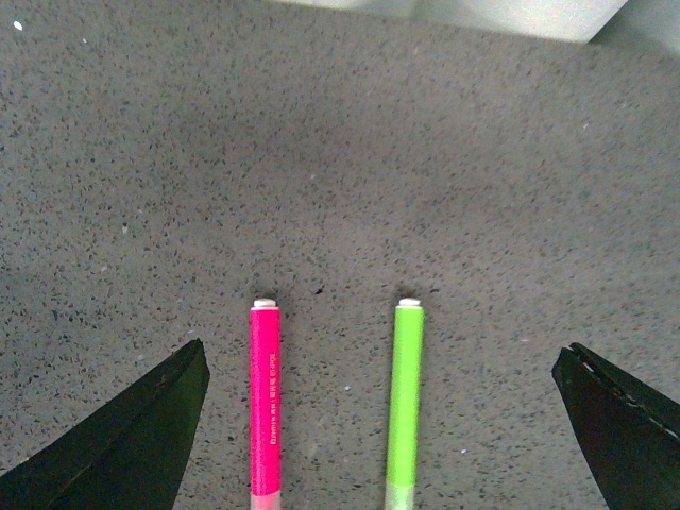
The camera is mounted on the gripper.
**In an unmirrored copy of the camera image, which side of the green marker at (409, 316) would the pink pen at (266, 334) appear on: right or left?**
left

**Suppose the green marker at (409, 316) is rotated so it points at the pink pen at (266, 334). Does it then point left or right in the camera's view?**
left

